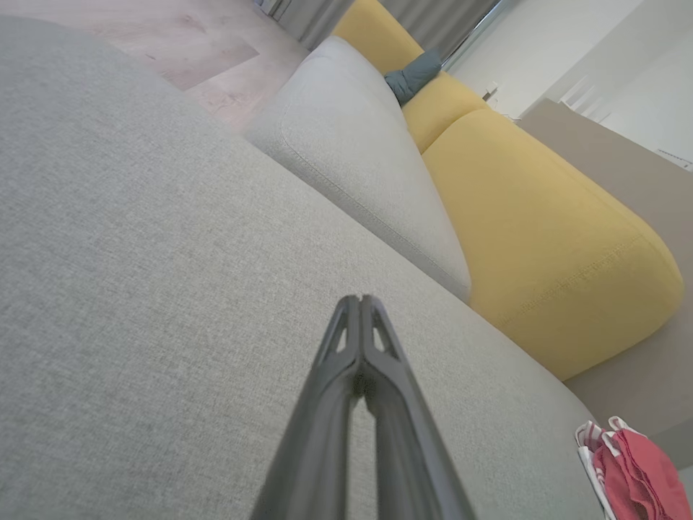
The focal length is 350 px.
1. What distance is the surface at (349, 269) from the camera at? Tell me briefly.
The surface at (349, 269) sits 0.346 m from the camera.
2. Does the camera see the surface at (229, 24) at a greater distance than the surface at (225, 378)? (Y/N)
Y.
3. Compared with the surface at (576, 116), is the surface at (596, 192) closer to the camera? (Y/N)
Y.
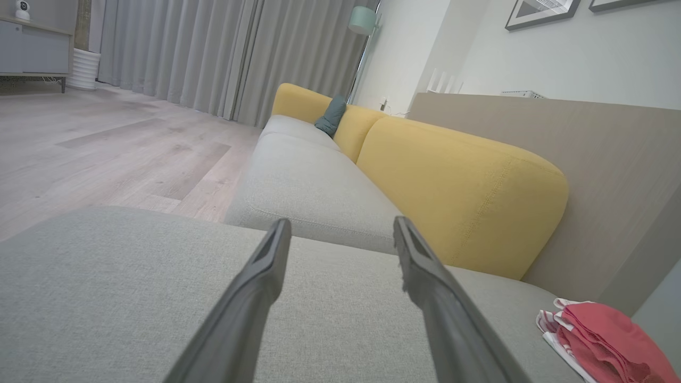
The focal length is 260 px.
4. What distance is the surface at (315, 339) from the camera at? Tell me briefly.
The surface at (315, 339) sits 0.276 m from the camera.
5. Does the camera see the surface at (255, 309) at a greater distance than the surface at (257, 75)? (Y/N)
N.
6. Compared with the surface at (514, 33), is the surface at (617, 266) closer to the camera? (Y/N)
Y.
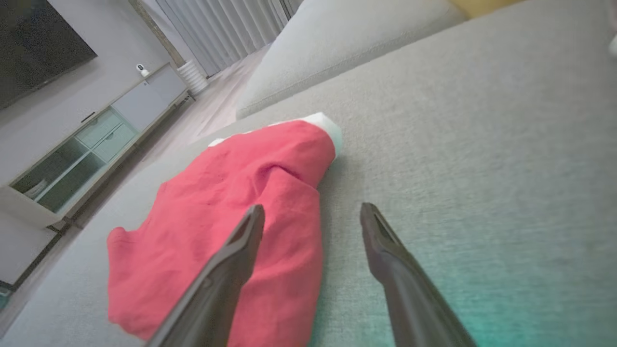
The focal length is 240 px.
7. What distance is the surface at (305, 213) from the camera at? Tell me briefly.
The surface at (305, 213) sits 0.131 m from the camera.
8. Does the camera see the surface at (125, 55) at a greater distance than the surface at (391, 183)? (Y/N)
Y.
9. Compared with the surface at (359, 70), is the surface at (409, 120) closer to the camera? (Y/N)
Y.
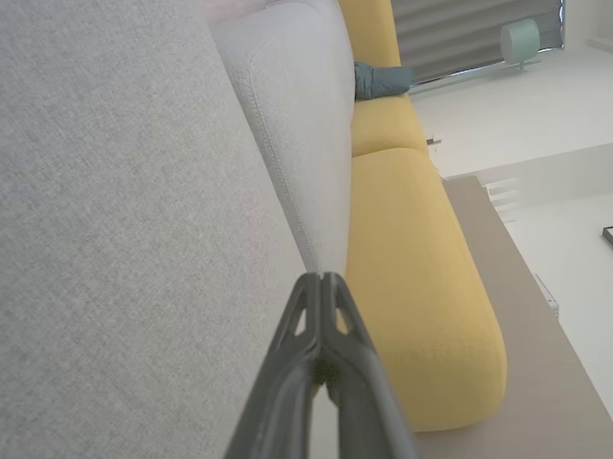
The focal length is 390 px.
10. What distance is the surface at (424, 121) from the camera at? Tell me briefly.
The surface at (424, 121) sits 2.764 m from the camera.
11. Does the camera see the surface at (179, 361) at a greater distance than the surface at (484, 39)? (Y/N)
N.
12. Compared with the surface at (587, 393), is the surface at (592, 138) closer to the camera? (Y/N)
N.
